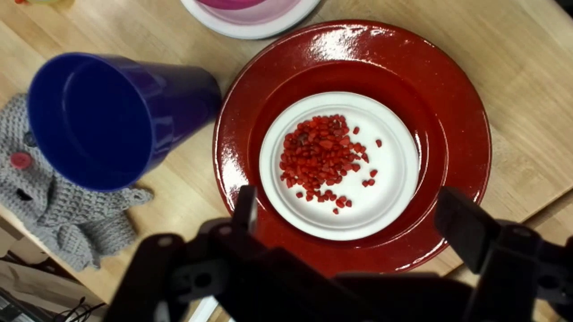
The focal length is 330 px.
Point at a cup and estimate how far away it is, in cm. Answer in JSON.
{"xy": [118, 108], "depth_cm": 26.3}
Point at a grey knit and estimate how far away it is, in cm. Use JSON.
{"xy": [74, 217], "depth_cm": 37.2}
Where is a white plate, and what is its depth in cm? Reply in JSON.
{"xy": [381, 200], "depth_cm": 33.0}
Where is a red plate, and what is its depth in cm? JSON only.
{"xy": [363, 57], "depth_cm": 28.8}
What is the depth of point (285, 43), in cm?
28.9
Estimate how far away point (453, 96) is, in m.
0.281
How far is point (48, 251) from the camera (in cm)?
44.6
